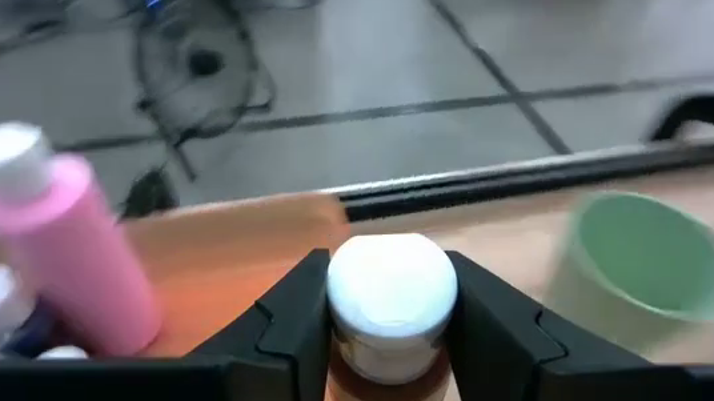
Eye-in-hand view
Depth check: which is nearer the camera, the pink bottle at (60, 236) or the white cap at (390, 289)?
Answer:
the white cap
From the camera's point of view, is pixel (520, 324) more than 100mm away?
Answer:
nope
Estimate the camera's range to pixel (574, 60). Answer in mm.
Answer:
roughly 2362mm
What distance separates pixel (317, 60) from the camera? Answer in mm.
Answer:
roughly 2270mm
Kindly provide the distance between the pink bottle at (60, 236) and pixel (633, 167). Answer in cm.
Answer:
roughly 46.5cm
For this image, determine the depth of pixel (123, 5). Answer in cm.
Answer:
roughly 261.9cm
